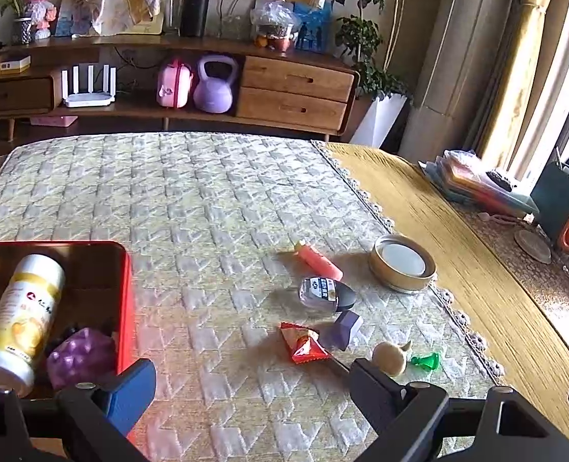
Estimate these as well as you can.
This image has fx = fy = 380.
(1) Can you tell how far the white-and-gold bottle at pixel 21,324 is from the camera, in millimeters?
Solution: 196 millimeters
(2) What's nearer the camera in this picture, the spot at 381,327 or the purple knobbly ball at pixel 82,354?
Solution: the purple knobbly ball at pixel 82,354
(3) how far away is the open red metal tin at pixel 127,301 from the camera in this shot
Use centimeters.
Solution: 24.0 centimeters
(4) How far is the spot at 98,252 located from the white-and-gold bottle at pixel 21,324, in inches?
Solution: 3.4 inches
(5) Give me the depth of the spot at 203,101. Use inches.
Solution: 62.3 inches
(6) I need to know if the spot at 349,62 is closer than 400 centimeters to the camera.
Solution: yes
